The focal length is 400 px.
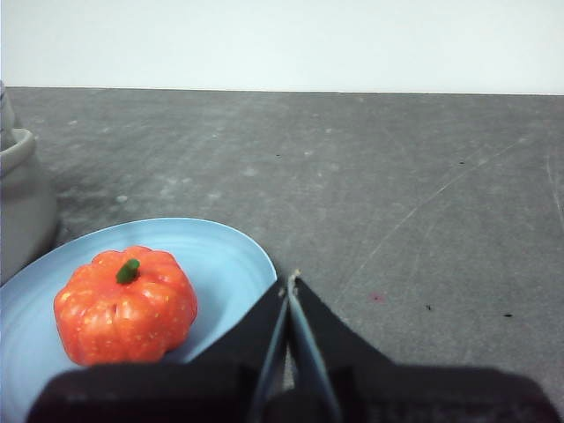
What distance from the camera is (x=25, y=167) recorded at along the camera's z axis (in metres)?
0.29

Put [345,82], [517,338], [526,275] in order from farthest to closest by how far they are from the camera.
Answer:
[345,82]
[526,275]
[517,338]

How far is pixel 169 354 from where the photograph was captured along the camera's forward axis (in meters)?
0.26

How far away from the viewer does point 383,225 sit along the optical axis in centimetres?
37.4

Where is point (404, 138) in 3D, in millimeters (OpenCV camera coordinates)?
(158, -98, 543)

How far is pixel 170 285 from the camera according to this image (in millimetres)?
242

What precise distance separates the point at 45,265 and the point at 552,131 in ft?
2.00

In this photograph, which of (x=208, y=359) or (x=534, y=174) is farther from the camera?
(x=534, y=174)

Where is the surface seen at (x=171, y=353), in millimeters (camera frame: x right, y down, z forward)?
(-77, 93, 259)

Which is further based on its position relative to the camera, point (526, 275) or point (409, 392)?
point (526, 275)

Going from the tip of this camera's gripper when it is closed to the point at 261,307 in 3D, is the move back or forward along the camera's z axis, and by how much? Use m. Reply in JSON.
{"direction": "back", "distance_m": 0.031}

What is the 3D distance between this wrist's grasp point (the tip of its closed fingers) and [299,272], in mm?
187

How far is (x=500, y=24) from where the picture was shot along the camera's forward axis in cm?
63.7

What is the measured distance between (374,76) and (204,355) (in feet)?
2.35

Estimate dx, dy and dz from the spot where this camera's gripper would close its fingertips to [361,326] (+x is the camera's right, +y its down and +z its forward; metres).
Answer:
(0.050, 0.055, 0.142)

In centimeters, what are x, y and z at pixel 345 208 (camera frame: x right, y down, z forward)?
(5.6, -0.2, 40.1)

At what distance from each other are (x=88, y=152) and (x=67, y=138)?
0.08 meters

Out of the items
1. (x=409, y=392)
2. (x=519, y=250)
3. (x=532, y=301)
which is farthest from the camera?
(x=519, y=250)

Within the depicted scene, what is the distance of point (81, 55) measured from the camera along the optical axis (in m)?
0.81

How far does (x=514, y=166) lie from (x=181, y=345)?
0.41 m

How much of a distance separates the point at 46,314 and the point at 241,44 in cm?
59.6

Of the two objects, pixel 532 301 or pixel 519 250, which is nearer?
pixel 532 301

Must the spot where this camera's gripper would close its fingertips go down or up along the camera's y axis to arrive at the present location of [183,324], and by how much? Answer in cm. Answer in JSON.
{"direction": "down", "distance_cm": 4.5}

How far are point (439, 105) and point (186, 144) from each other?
409 mm

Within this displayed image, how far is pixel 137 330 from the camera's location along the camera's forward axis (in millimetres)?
221

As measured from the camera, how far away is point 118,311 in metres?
0.22

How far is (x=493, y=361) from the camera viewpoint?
0.811ft
